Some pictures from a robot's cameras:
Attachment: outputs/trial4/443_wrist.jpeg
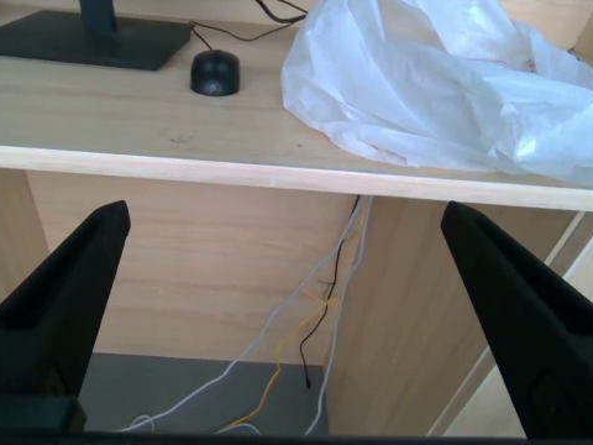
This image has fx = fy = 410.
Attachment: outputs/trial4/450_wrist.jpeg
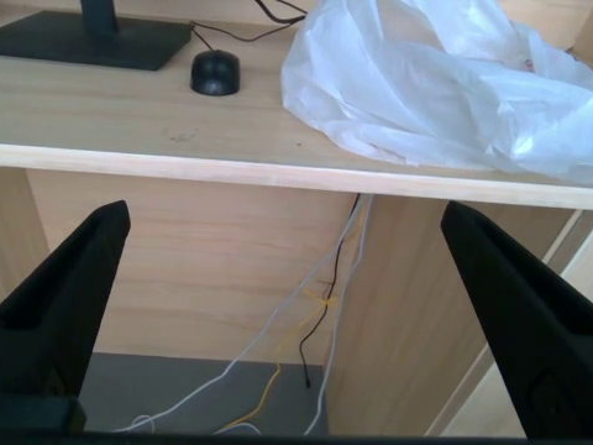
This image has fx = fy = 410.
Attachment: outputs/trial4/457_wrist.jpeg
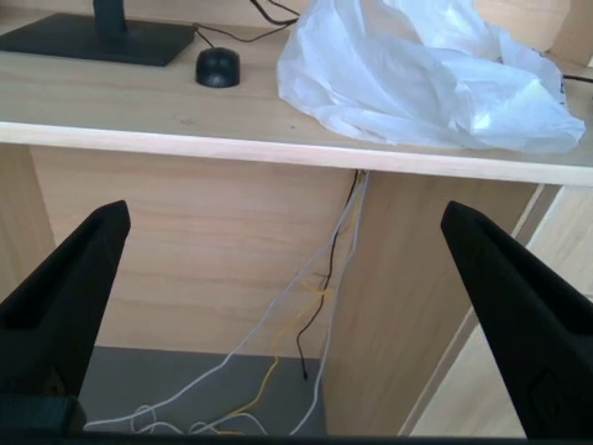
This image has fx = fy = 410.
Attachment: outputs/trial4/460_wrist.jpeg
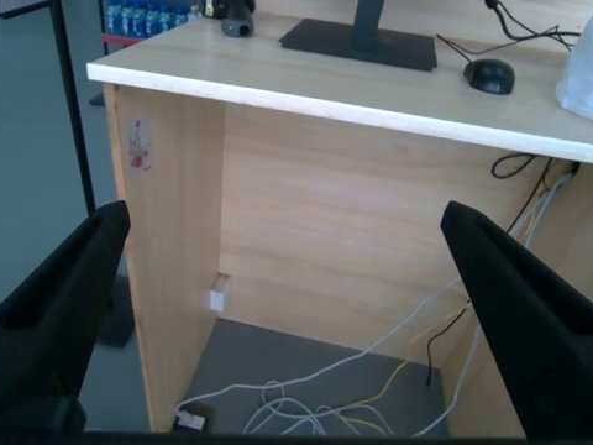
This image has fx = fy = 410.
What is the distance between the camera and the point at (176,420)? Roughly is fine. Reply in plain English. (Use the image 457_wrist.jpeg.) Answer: The range from the camera to the point at (176,420) is 1.02 metres.
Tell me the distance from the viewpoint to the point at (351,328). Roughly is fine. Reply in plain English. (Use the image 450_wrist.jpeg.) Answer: The depth of the point at (351,328) is 0.92 metres.
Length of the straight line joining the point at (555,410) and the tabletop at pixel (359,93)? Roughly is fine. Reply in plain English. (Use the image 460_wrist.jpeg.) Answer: Measured in 3D, the distance from the point at (555,410) to the tabletop at pixel (359,93) is 0.42 metres.
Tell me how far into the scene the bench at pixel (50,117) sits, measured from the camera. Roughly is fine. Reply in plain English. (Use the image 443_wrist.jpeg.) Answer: From where the picture was taken, the bench at pixel (50,117) is about 0.32 metres away.
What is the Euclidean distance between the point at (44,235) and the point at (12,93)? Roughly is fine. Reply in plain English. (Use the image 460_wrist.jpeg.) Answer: Taking depth into account, the point at (44,235) and the point at (12,93) are 1.26 metres apart.
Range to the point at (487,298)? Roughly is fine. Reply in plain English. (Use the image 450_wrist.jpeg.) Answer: The z-distance from the camera to the point at (487,298) is 0.11 metres.
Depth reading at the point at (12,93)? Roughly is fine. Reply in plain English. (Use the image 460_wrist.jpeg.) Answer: The point at (12,93) sits 2.22 metres from the camera.
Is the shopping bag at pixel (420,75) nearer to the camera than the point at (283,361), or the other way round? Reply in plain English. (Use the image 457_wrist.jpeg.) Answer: Weighing the point at (283,361) against the shopping bag at pixel (420,75) for camera distance, the nearer is the shopping bag at pixel (420,75).
